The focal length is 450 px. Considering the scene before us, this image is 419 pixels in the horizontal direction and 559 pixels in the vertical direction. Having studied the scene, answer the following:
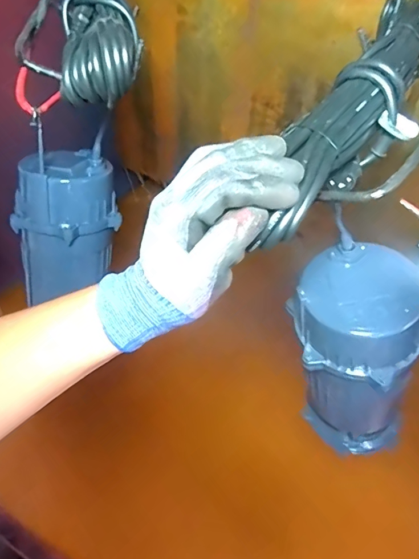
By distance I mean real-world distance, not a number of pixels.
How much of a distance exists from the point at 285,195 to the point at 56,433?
3.726 feet

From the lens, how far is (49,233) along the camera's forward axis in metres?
0.616

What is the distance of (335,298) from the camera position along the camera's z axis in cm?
50.6

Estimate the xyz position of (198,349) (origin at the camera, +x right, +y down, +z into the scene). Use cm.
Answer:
(-3.5, 20.3, 132.6)

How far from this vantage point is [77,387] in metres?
1.243

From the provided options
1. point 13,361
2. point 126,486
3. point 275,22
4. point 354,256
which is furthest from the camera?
point 126,486

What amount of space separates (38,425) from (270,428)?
62.8 cm

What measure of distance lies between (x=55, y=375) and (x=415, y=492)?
1052mm

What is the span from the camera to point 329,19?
1012 millimetres

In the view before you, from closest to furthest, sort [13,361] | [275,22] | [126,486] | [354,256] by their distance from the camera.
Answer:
[13,361] → [354,256] → [275,22] → [126,486]

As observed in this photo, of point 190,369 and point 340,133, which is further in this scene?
point 190,369

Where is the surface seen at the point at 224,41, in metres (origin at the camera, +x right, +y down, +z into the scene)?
(0.041, -0.649, 1.166)

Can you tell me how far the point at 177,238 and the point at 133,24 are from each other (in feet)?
1.012

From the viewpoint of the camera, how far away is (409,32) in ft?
1.316

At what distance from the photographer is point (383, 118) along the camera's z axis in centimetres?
36.8

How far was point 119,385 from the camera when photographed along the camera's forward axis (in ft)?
4.189

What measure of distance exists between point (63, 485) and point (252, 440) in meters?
0.517

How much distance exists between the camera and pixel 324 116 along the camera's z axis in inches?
13.74

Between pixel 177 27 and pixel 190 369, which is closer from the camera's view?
pixel 177 27

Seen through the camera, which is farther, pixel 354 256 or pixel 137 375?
pixel 137 375

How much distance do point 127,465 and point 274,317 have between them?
0.578 metres

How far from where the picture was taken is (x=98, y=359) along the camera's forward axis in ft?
1.124

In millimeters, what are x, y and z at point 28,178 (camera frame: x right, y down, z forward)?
(-252, -140, 599)
